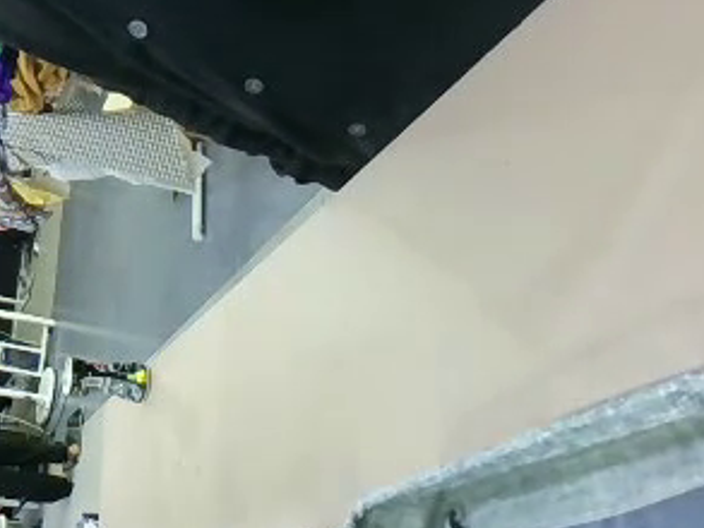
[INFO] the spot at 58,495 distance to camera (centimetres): 451.4
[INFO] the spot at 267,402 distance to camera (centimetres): 81.9
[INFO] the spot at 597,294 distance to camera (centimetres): 49.4
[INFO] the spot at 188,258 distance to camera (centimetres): 361.5
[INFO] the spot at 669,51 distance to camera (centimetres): 47.8
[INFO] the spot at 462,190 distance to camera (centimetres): 62.7
